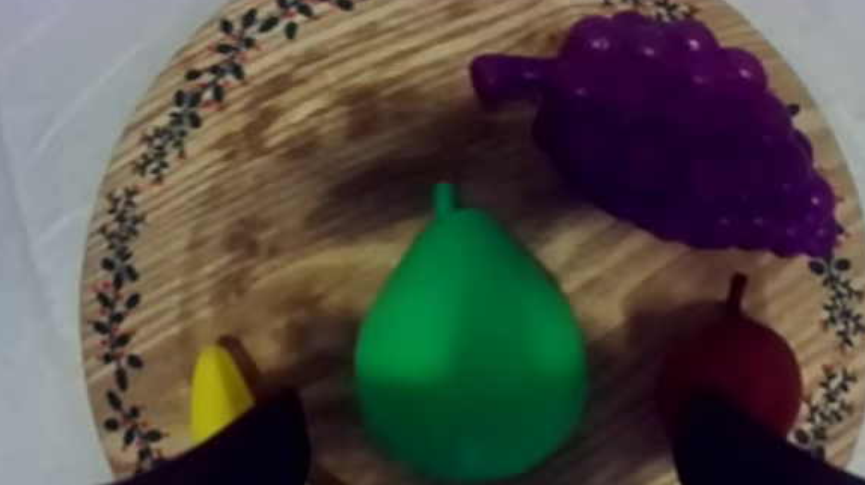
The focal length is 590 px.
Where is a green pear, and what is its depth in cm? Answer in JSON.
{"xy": [466, 353], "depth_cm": 14.5}
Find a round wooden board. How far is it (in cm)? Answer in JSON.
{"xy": [247, 187], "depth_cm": 19.1}
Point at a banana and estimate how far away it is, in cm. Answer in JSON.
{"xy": [217, 392], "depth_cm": 16.8}
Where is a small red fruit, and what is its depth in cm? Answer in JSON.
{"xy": [736, 368], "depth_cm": 15.8}
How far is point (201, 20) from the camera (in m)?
0.19
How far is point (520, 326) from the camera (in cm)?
14.7
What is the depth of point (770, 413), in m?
0.16
